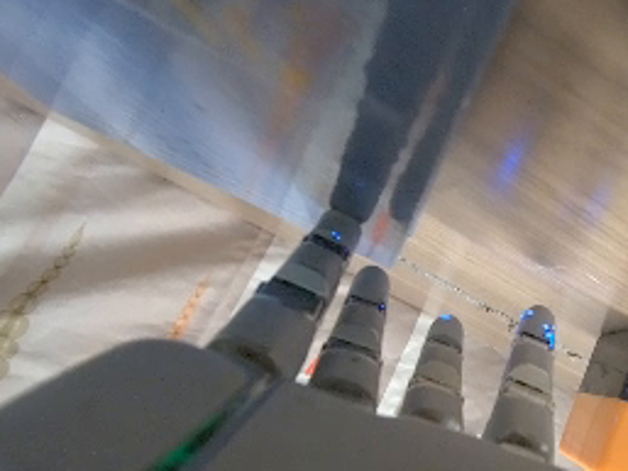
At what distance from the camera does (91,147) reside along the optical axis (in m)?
0.620

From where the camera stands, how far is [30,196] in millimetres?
615

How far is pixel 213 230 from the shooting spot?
24.31 inches

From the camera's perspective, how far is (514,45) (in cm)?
9.2

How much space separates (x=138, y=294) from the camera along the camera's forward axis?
602 millimetres

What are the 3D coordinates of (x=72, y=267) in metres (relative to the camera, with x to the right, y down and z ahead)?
(-0.204, 0.031, 0.605)

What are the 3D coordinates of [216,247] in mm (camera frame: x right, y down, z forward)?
(-87, 14, 615)

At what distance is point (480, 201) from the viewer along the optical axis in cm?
17.6

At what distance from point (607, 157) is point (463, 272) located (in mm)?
199

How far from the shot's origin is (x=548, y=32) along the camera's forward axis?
84 mm

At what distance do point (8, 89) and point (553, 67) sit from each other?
1.822 ft

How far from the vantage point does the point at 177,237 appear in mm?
614

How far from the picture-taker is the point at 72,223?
613 mm

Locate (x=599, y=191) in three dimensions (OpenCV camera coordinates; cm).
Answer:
(6.8, -1.1, 12.0)

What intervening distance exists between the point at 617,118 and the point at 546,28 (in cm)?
2.3
